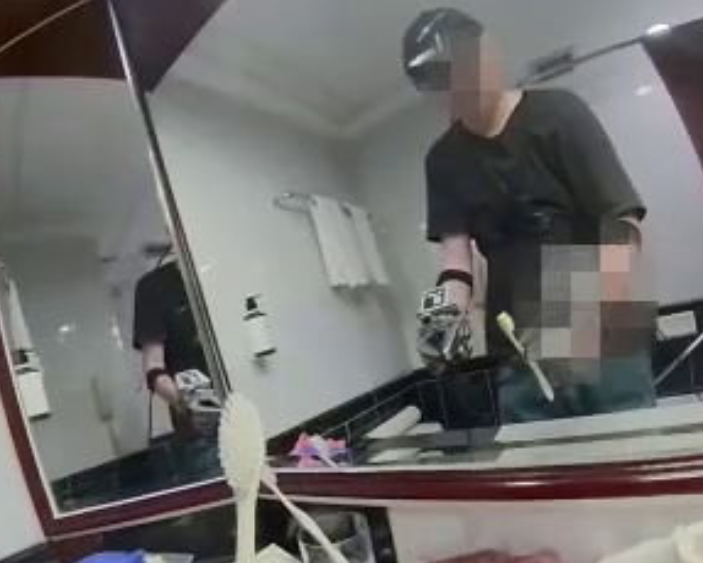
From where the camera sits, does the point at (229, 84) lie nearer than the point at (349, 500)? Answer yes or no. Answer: no
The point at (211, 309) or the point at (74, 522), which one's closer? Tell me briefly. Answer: The point at (74, 522), by the look of it.
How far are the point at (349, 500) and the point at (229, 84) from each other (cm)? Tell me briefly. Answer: Just about 150.0 cm.
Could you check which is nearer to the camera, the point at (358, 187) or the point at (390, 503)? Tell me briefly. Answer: Closer: the point at (390, 503)
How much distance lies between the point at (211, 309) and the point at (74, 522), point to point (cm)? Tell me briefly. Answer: That's roughly 61.2 cm.
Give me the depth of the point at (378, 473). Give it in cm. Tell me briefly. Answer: I'd estimate 36.6 cm.
